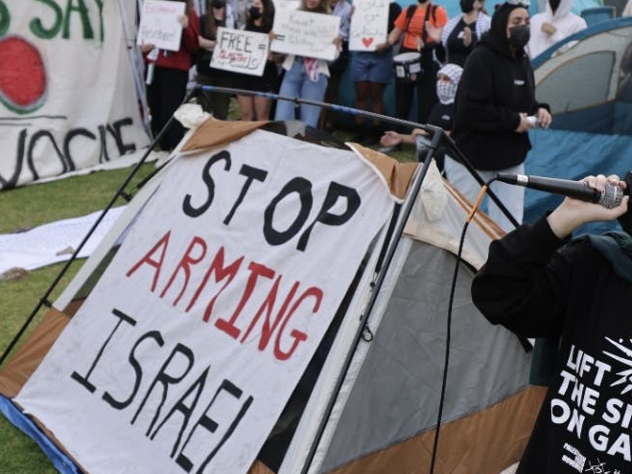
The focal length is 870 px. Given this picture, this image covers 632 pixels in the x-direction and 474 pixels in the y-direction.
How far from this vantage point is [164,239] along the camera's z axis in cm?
374

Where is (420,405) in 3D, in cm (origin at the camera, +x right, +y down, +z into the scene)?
(39, 62, 320)

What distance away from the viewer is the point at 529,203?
6.42m

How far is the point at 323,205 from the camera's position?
10.7 feet

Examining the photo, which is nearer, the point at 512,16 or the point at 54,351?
the point at 54,351

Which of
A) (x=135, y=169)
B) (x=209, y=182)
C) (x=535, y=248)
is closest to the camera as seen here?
(x=535, y=248)

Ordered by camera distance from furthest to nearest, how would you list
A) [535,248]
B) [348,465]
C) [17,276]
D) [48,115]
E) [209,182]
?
[48,115]
[17,276]
[209,182]
[348,465]
[535,248]

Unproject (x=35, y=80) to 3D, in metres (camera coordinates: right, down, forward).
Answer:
(-2.67, -1.49, 8.43)

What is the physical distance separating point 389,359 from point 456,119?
2.35 metres

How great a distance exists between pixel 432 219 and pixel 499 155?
2.18 meters

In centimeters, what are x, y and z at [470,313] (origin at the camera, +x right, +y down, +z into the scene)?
(59, 30, 334)

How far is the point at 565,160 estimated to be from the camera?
6.56 metres

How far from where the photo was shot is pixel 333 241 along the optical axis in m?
3.17

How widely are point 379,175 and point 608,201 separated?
132 centimetres

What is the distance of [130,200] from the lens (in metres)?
4.06

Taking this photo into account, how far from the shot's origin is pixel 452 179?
534 centimetres

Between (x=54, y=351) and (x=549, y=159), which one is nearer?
(x=54, y=351)

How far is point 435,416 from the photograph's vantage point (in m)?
3.24

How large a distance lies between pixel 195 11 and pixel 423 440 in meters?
6.81

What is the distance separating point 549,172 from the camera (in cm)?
655

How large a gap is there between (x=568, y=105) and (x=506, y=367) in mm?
3893

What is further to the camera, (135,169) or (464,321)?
(135,169)

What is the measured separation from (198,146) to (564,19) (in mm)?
5738
